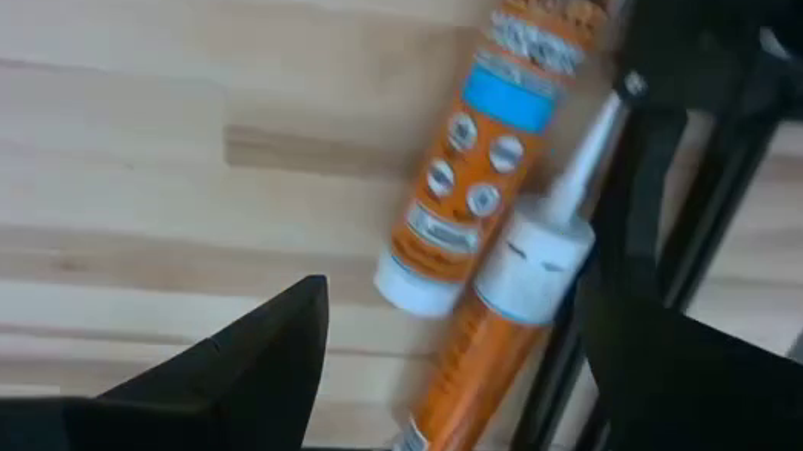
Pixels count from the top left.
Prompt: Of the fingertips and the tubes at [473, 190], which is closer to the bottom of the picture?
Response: The fingertips

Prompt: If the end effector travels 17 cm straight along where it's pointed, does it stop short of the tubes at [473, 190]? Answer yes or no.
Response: No

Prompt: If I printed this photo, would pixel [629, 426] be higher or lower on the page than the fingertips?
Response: Lower

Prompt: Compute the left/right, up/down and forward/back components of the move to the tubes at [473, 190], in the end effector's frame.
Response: 2.2 cm to the right, then 2.3 cm down, then 12.7 cm forward

